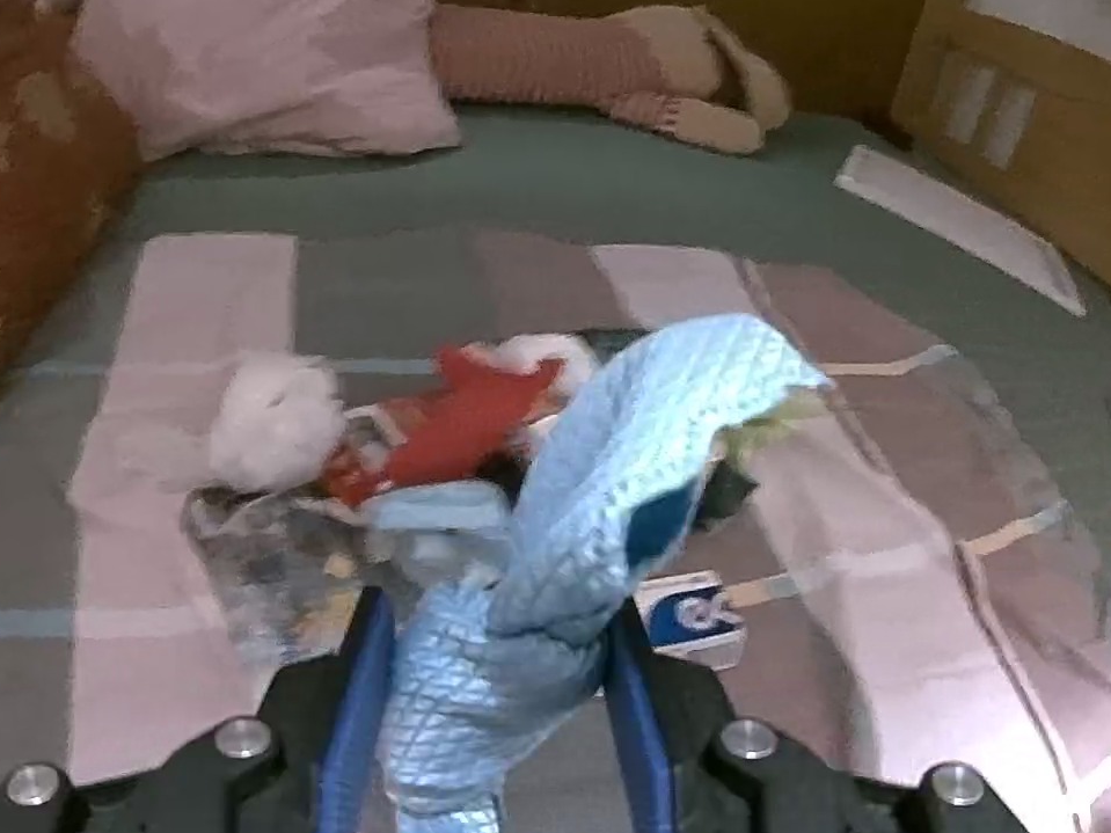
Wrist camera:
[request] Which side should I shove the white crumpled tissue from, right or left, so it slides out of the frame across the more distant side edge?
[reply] left
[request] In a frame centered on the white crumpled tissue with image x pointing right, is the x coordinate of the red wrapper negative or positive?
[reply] positive
